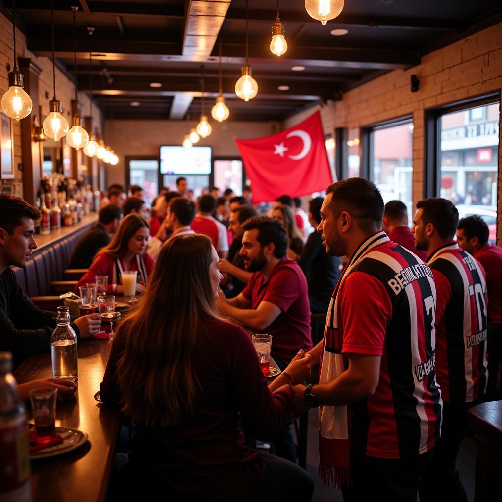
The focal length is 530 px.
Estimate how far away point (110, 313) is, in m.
3.018
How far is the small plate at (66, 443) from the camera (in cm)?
153.9
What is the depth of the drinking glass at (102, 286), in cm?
347.5
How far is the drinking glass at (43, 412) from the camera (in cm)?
152.6
